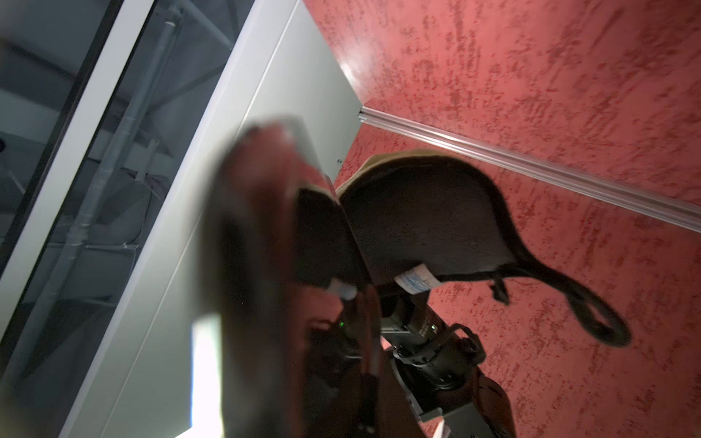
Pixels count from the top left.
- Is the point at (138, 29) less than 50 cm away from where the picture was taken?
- no
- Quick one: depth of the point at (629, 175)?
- approximately 49.0 cm
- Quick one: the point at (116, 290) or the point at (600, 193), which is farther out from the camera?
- the point at (116, 290)
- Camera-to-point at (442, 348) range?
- approximately 25.0 cm
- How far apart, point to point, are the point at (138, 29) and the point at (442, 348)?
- approximately 159.4 cm
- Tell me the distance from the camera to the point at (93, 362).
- approximately 154.4 cm
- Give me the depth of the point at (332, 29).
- approximately 51.2 cm
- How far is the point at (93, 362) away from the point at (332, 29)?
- approximately 223.9 cm
